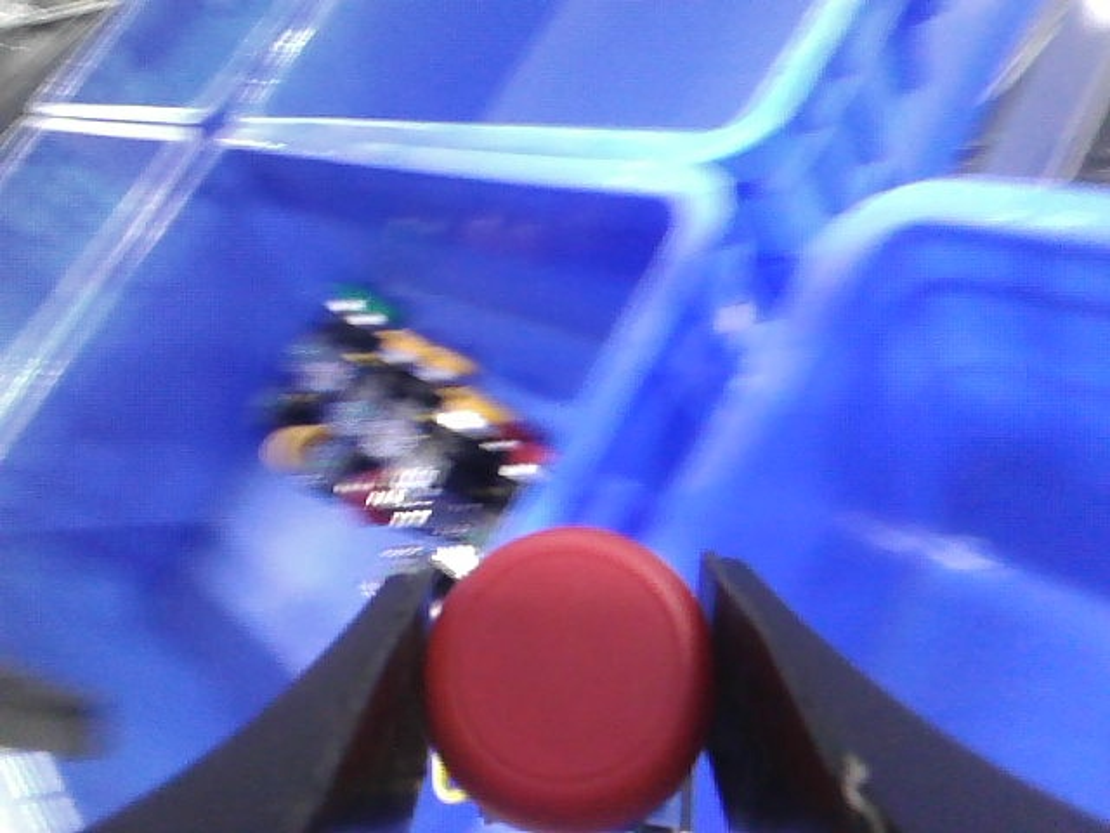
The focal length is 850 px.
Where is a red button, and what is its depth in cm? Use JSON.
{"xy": [568, 672], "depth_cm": 9.6}
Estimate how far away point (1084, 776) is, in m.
0.28
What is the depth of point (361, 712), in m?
0.08
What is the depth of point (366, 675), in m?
0.09
